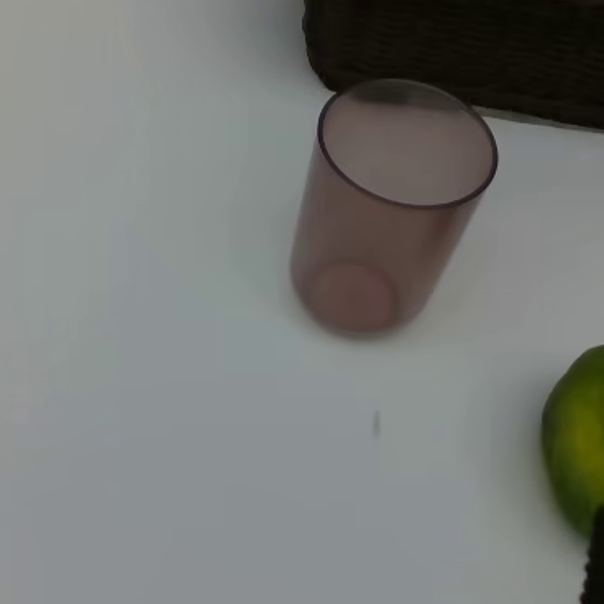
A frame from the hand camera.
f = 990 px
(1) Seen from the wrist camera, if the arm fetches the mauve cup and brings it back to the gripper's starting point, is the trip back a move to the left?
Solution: yes
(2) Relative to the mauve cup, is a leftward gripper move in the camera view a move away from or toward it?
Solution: away from
